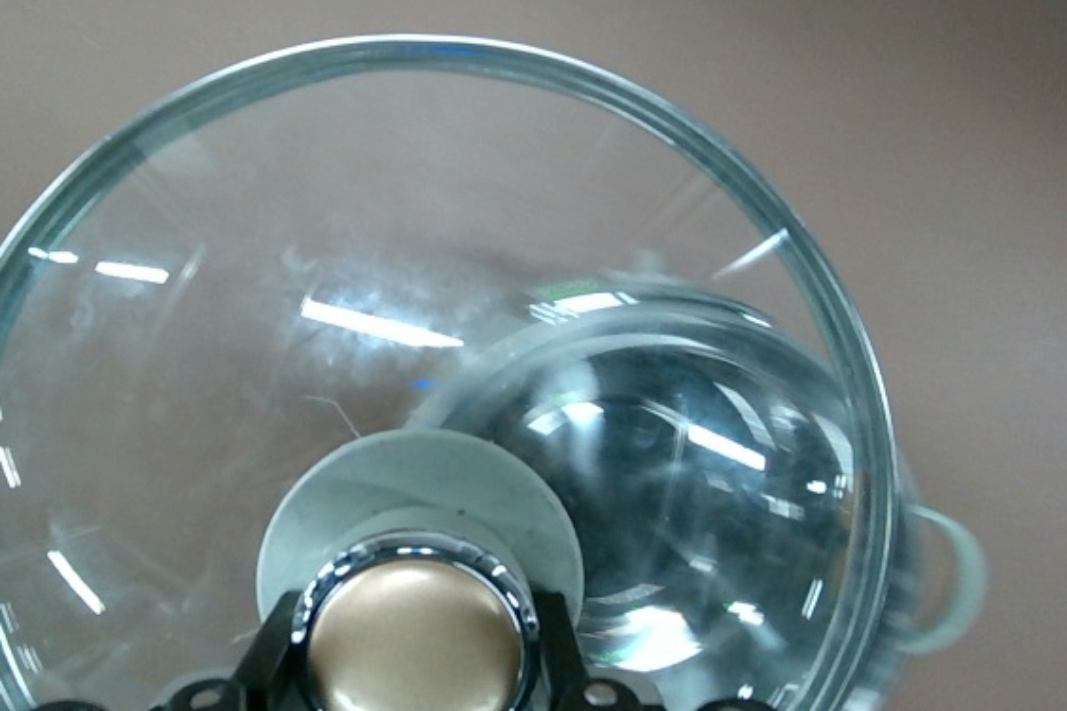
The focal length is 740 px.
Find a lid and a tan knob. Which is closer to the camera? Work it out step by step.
Lid: pixel (110, 496), depth ≈ 25.3 cm
Tan knob: pixel (413, 649), depth ≈ 13.2 cm
Compare the depths: 13.2 < 25.3
Closer: tan knob
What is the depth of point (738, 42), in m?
0.42
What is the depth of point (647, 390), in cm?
21.6
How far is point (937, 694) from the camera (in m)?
0.46
